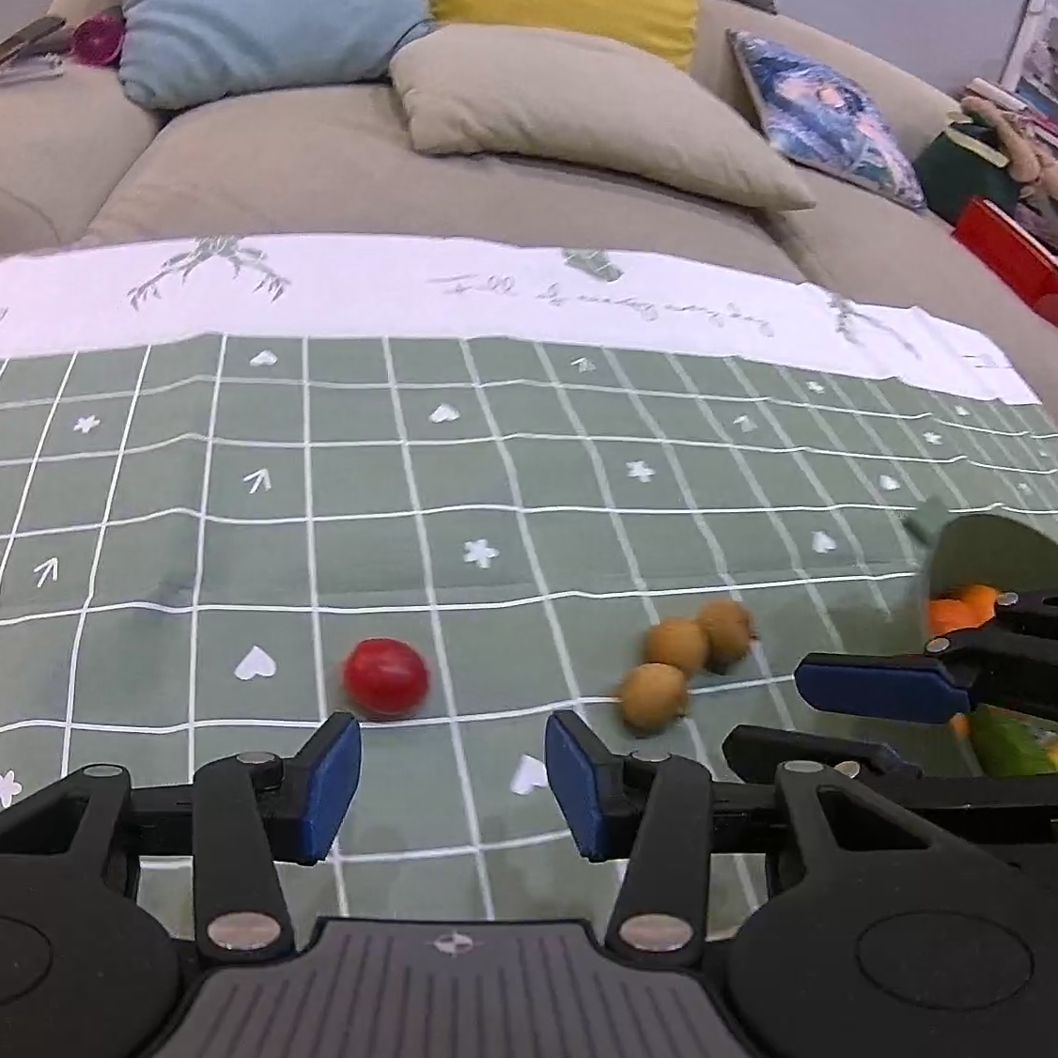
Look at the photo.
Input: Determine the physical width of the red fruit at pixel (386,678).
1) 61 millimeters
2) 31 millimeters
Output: 2)
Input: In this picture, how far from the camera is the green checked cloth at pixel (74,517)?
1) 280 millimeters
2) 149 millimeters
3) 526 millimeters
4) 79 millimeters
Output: 1)
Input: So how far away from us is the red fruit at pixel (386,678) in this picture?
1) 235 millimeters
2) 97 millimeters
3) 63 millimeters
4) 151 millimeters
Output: 1)
